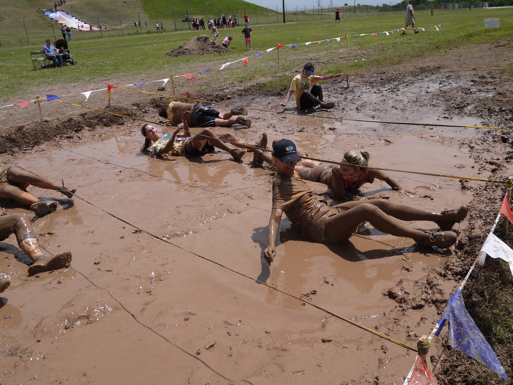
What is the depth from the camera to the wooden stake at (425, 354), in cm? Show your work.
Edges: (426, 335), (429, 370)
Physical size across the view ≈ 21.5 cm
Apparent size = √((429 − 426)² + (370 − 335)²) = 35 px
Focal length ≈ 360 px
Depth = focal length × physical size ÷ apparent size = 360 × 21.5 ÷ 35 = 221.1 cm
